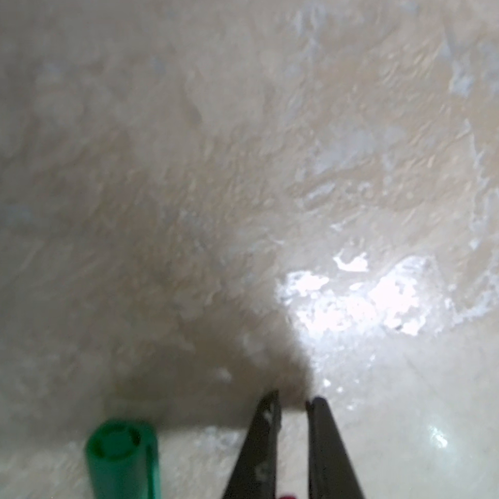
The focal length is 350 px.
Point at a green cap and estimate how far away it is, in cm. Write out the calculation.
Pixel: (122, 446)
Opposite edges: (91, 482), (159, 478)
Span in the image = √((159 − 91)² + (482 − 478)²) = 68 px
Real span ≈ 1.6 cm
Depth = focal length × real span / span in the image = 350 × 1.6 / 68 = 8.2 cm
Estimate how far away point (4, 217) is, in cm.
6.4
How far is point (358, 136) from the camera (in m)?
0.077
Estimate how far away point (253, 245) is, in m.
0.079
